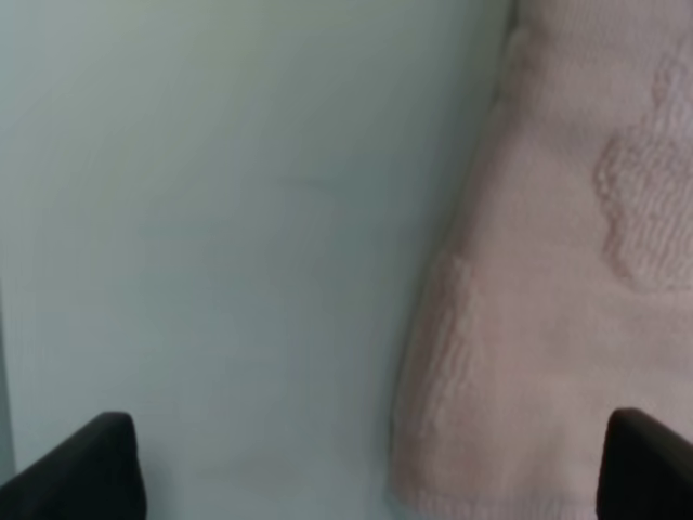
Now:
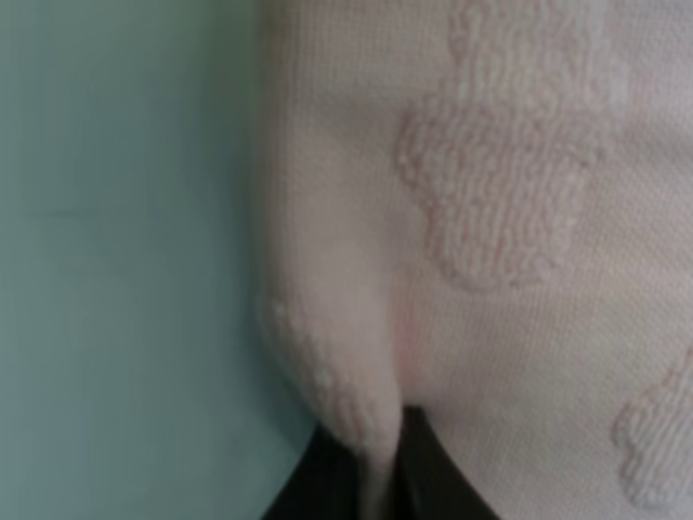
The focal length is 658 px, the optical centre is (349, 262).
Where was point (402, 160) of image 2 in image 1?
[600, 177]
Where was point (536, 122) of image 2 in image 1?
out of view
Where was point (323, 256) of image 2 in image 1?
[522, 240]
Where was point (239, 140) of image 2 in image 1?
[468, 143]
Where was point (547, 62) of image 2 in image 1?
out of view
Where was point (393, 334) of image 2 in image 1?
[561, 315]
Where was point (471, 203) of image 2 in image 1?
[647, 216]
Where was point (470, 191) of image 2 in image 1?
[648, 207]
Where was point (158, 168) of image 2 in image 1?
[403, 155]
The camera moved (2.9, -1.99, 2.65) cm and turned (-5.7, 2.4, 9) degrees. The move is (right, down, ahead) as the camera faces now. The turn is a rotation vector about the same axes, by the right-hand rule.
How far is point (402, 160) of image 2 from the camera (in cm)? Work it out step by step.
Same point in image 1: (600, 177)
Lens distortion: small
Corrected for the turn = (600, 177) rotated by (5.7, -2.4, -9) degrees = (552, 75)
Disparity in x = 552 − 402 = 150 px
Pixels from centre = 552 − 349 = 203 px
Depth = (focal length × move right − pixels from centre × move ahead) ÷ disparity = (658 × 2.9 − 203 × 2.65) ÷ 150 = (1908.2 − 537.95) ÷ 150 = 1370.25 ÷ 150 = 9.1 cm
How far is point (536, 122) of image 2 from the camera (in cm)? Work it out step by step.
Same point in image 1: out of view, so can't triangulate
Depth ≈ 9.3 cm
